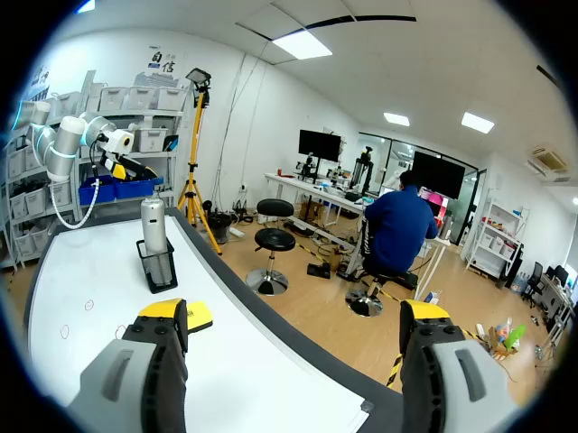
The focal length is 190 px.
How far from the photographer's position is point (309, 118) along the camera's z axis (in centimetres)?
359.0

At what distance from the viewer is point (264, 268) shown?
5.956 ft

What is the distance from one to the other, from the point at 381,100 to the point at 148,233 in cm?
421.1

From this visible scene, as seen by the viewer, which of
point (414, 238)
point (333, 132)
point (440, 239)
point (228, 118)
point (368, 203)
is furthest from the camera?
point (333, 132)

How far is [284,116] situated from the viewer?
3.125 meters

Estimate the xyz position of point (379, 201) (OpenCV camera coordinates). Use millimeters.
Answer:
(632, -142, 1299)

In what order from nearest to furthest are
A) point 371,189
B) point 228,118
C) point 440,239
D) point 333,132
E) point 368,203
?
point 440,239 → point 368,203 → point 228,118 → point 333,132 → point 371,189

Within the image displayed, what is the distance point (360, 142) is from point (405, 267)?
17.188ft

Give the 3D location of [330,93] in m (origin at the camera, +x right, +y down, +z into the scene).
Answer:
(0.812, -2.786, 3.428)

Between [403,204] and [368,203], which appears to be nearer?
[403,204]

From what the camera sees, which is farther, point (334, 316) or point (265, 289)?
point (265, 289)

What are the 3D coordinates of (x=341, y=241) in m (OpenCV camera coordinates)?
(0.594, 0.252, 2.299)

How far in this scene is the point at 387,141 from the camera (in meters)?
4.898

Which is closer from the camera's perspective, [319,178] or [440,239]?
[440,239]

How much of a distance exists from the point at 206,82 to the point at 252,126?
1337 millimetres

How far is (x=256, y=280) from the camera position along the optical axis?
1610mm

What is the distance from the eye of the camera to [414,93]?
2.166 m

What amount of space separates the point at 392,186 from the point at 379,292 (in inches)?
63.79

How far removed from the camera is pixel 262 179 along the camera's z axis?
3293 mm

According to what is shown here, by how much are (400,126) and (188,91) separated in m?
4.968

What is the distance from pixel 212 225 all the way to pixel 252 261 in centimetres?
57.9

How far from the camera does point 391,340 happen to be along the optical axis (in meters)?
1.134

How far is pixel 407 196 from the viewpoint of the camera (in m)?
1.175
